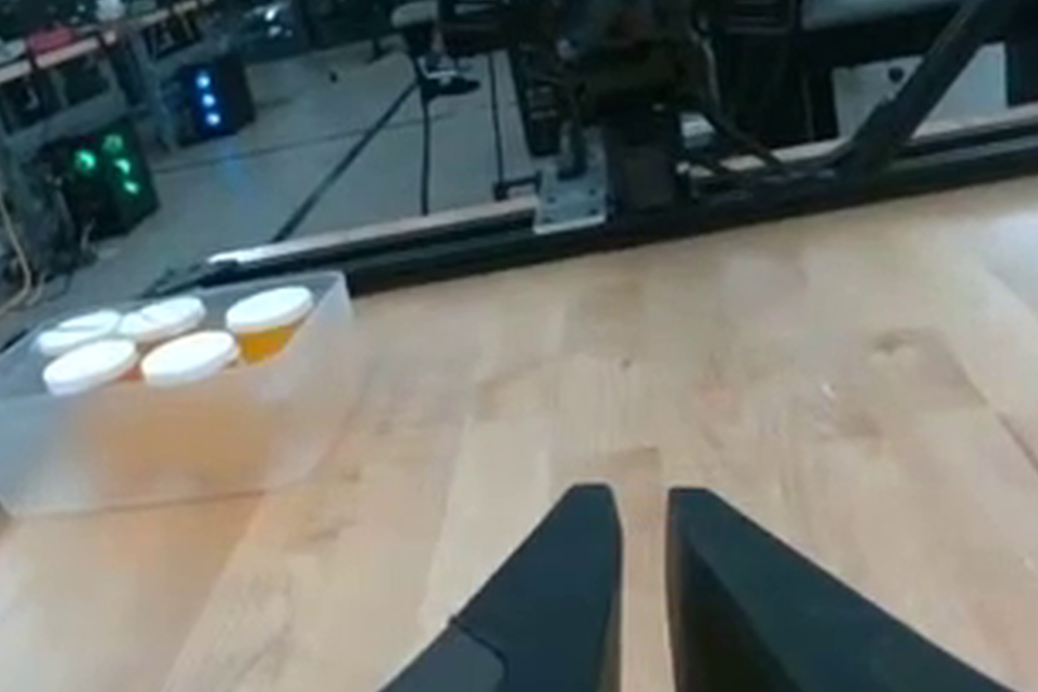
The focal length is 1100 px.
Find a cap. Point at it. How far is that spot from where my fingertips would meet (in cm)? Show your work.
Where the fingertips would meet: pixel (646, 541), depth ≈ 11.0 cm
Cap: pixel (201, 354), depth ≈ 51.7 cm
Ahead = object depth − fingertip depth = 51.7 − 11.0 = 40.7 cm
Right of the fingertips ≈ -17.1 cm
Down from the fingertips ≈ -1.7 cm
Total distance = √(ahead² + right² + down²) = √(40.7² + (-17.1)² + (-1.7)²) = 44.2 cm
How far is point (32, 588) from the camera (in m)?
0.481
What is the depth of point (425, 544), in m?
0.449
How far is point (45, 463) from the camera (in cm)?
52.7
